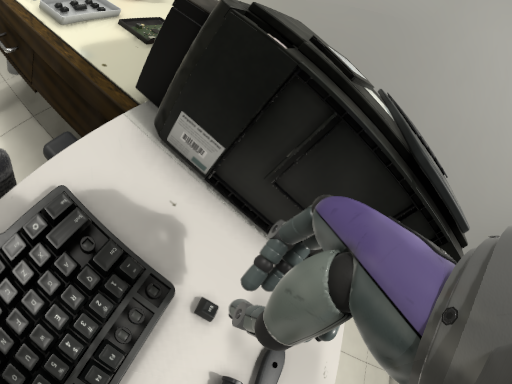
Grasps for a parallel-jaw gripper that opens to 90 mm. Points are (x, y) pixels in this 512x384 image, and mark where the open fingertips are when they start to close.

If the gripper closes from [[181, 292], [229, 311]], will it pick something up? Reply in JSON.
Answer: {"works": true}

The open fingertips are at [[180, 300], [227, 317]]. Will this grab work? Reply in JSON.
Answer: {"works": true}

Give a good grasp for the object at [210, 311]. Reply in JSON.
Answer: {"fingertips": [[186, 298], [222, 320]]}

